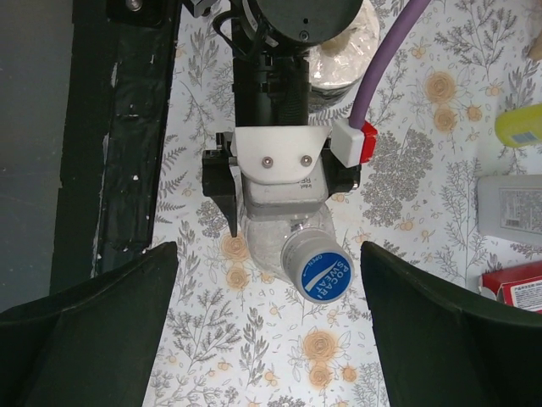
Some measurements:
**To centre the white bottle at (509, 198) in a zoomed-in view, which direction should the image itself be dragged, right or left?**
left

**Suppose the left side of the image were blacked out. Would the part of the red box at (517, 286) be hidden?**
no

